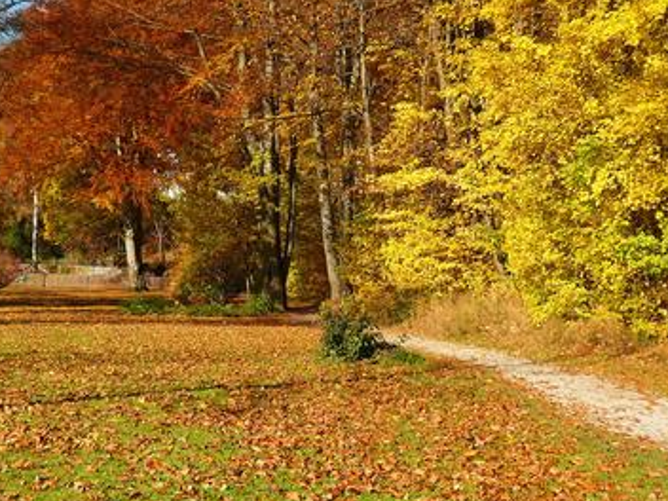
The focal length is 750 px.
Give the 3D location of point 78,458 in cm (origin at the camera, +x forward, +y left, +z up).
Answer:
(722, 253, -206)

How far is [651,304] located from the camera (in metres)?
14.3

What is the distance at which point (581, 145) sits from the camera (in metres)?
13.7

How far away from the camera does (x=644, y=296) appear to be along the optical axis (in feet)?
47.0

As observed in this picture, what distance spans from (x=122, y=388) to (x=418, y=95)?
1481cm

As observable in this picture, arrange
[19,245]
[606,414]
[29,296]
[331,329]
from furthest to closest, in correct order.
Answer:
[19,245], [29,296], [331,329], [606,414]

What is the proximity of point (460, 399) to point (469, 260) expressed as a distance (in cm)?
824

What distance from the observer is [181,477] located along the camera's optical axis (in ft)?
22.4

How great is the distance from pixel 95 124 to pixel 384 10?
36.3 feet

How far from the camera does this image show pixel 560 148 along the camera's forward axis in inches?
577

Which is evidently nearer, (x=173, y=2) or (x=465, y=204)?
(x=465, y=204)

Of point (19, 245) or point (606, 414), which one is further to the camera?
point (19, 245)

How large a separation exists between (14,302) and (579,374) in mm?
20635

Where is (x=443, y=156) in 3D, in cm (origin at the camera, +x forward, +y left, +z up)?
(1910, -272, 237)

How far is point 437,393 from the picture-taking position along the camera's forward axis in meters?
11.5

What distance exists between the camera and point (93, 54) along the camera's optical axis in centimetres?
2493

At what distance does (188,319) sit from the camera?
22107 mm

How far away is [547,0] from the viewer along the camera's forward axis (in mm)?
15357

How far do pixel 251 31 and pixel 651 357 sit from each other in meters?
14.6

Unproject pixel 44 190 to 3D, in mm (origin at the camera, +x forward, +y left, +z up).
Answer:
(36011, 14381, 2970)

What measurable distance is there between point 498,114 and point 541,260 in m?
3.08

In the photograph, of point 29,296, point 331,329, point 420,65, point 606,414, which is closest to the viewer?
point 606,414

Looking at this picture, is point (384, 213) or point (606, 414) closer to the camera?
point (606, 414)
